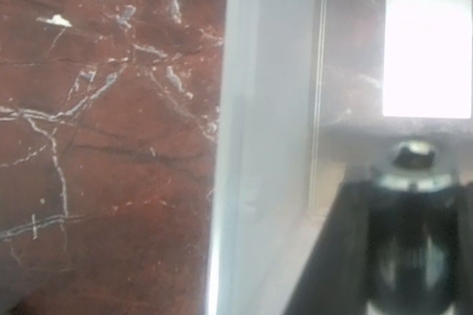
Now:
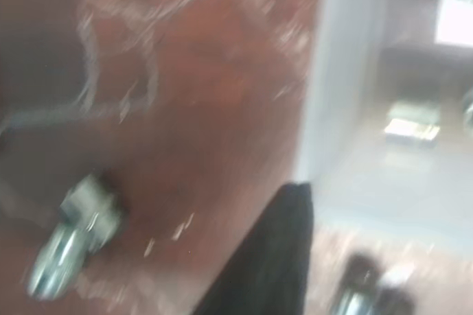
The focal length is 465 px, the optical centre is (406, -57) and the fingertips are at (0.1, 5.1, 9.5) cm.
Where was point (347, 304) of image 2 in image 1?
out of view
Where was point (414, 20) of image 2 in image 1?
[356, 94]
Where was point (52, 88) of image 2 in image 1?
out of view
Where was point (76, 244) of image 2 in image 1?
out of view
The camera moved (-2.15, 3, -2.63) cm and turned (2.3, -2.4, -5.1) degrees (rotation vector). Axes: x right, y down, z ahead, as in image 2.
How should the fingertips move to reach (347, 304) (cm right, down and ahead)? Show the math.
In image 1: out of view, so can't triangulate
Estimated depth ≈ 19.6 cm
Right of the camera ≈ -2.5 cm
Down from the camera ≈ 14.2 cm
From the fingertips = (right, down, depth) − fingertips = (-2.5, 14.2, 19.6) − (0.1, 5.1, 9.5) = (-2.6, 9.1, 10.1) cm
Between the fingers? no
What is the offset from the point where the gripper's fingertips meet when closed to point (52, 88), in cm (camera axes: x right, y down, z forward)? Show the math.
In image 1: out of view, so can't triangulate
Estimated depth ≈ 22.5 cm
Right of the camera ≈ -17.2 cm
Down from the camera ≈ 6.6 cm
From the fingertips = (right, down, depth) − fingertips = (-17.2, 6.6, 22.5) − (0.1, 5.1, 9.5) = (-17.3, 1.5, 13.0) cm
Between the fingers? no
